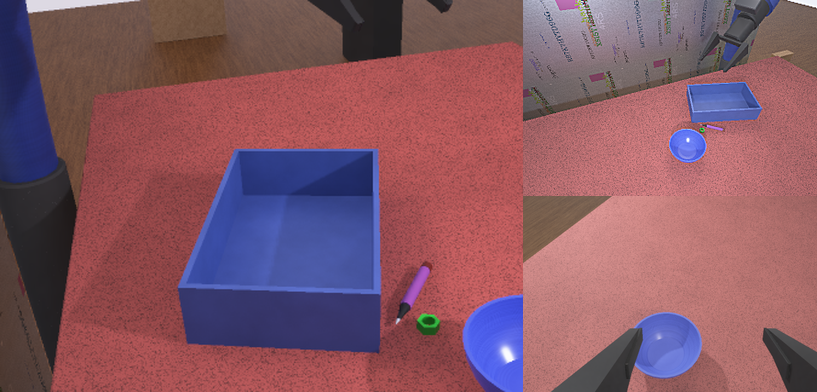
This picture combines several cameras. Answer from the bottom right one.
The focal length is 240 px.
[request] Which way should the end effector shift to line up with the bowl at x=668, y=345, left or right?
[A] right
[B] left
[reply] [B] left
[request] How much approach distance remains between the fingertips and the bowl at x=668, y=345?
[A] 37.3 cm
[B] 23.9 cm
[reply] [B] 23.9 cm
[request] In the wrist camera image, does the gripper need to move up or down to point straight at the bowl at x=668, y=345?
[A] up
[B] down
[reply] [B] down
